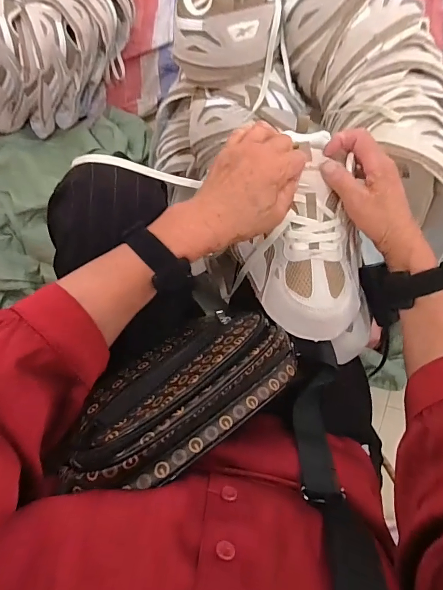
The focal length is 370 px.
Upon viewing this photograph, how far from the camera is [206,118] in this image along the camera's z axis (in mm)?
538

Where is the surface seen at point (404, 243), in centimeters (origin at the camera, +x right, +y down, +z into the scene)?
(17.6, -5.0, 35.7)

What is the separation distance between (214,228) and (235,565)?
238 millimetres

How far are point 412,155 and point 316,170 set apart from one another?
0.114 meters

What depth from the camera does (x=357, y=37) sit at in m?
0.463

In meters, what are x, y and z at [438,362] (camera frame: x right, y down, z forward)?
(0.198, 0.061, 0.338)

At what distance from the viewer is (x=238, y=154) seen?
336 millimetres

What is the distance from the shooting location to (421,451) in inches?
12.81

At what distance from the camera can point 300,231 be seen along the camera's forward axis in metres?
0.387

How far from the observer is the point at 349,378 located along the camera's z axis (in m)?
0.415

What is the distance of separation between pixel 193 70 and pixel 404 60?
0.266 m

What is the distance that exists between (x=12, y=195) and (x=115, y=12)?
41.4cm

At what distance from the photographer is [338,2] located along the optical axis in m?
0.449

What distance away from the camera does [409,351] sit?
0.360m

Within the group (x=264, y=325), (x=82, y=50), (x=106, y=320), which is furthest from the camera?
(x=82, y=50)

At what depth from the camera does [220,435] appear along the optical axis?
28.3 centimetres

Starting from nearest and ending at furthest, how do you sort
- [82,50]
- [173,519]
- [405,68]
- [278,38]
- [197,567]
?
[197,567] → [173,519] → [405,68] → [278,38] → [82,50]

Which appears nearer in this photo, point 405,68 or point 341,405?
point 341,405

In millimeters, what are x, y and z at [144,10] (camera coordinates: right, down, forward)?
(-181, -668, 878)

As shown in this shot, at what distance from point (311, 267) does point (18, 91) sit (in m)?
0.730

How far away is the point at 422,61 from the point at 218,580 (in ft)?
1.854

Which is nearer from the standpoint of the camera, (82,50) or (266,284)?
(266,284)

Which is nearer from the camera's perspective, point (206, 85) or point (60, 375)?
point (60, 375)
